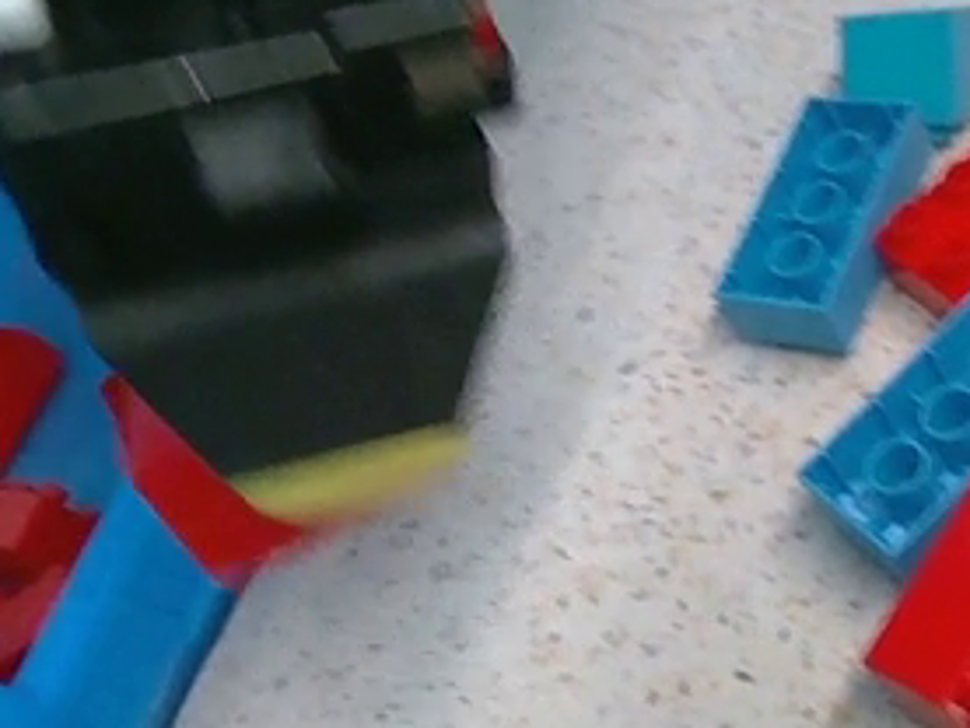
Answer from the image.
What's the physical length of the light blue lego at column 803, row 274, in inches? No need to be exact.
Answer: 3 in
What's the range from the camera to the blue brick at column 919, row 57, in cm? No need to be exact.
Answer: 34 cm
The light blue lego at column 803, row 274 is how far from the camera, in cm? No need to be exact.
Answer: 33 cm
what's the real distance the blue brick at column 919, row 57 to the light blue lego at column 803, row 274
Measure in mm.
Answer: 67 mm
